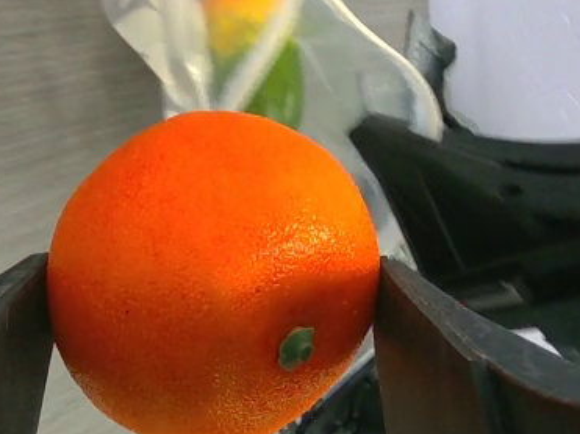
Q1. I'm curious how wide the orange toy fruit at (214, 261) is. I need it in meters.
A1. 0.072 meters or so.

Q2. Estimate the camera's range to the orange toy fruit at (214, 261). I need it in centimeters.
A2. I'd estimate 11.4 centimeters.

